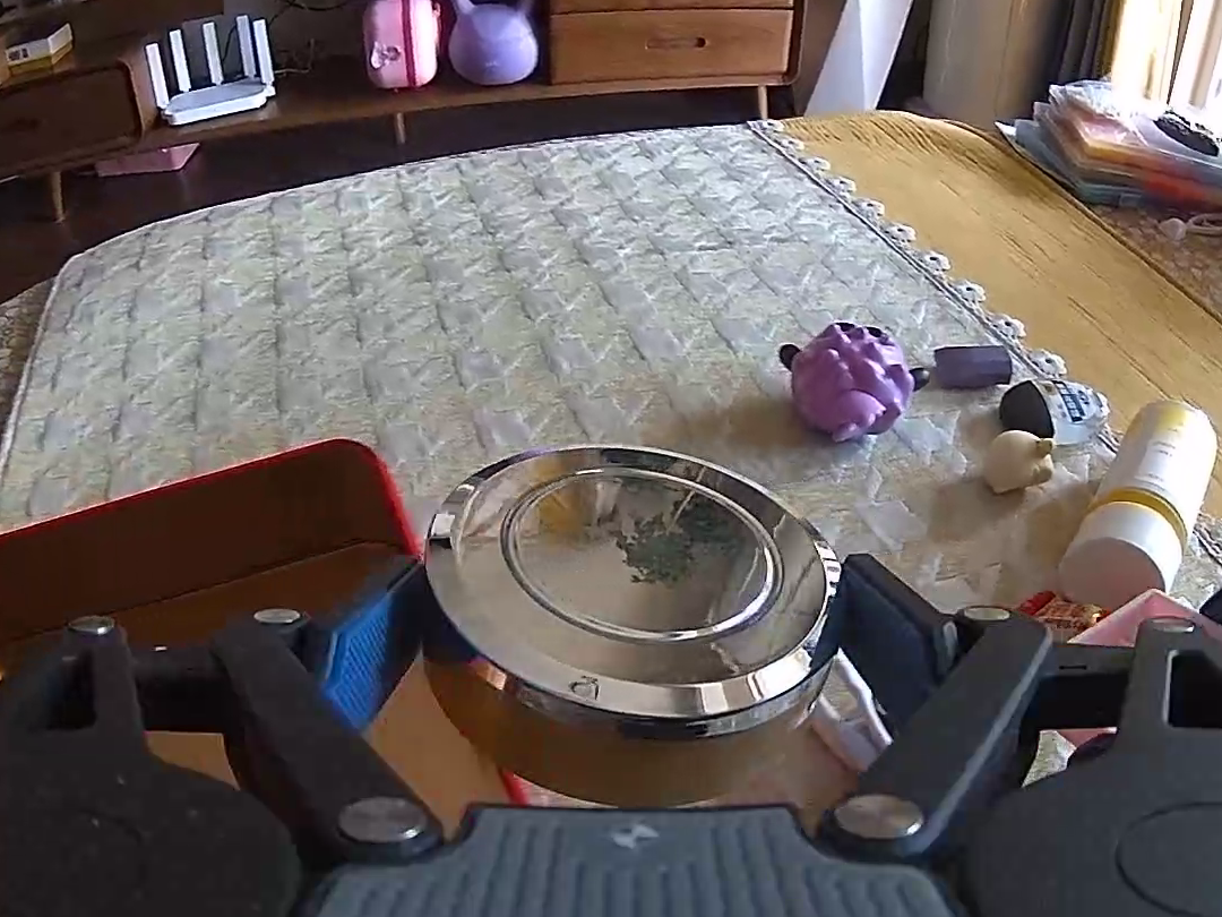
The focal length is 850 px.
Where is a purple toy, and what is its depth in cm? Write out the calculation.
Pixel: (851, 384)
Edge pixels: (794, 406), (903, 357)
Size in pixels = √((903 − 794)² + (406 − 357)²) = 120 px
True size ≈ 5.0 cm
Distance from the camera = focal length × true size ÷ size in pixels = 850 × 5.0 ÷ 120 = 35.4 cm
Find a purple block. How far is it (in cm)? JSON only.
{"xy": [975, 367], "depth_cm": 38.4}
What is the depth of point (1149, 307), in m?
0.460
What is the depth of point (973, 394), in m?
0.389
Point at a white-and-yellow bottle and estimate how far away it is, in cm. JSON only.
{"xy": [1145, 508], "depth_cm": 26.9}
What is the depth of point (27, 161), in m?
1.384
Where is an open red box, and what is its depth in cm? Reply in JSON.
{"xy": [166, 554], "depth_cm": 25.8}
